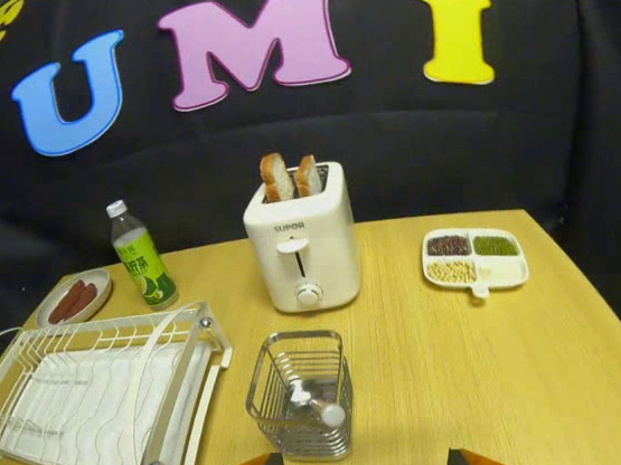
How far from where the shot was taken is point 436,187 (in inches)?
29.60

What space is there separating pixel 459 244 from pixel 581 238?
0.49m

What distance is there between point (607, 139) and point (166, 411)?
94.0 cm

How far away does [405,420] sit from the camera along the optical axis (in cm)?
27.4

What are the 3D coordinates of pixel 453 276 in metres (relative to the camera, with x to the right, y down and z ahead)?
(0.186, 0.061, 0.450)

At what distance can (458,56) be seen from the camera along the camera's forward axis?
61.4 cm

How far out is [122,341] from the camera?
46.7cm

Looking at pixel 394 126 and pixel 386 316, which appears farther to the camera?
pixel 394 126

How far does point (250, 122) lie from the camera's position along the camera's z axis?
0.69 metres

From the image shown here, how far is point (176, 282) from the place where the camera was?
62.4 centimetres

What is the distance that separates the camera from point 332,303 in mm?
444

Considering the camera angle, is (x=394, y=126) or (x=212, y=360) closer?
(x=212, y=360)

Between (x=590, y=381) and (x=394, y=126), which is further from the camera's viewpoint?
(x=394, y=126)

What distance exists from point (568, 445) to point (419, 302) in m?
0.27

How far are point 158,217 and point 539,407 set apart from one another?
0.79 meters

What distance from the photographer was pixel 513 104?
0.66 meters

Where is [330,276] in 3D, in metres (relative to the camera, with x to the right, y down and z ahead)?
(0.023, 0.059, 0.429)

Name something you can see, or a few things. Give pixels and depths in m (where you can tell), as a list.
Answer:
- wooden table (535, 389): 0.266 m
- green bottle (140, 256): 0.510 m
- white toaster (302, 239): 0.405 m
- wire basket (302, 391)
- white dish rack (94, 401): 0.364 m
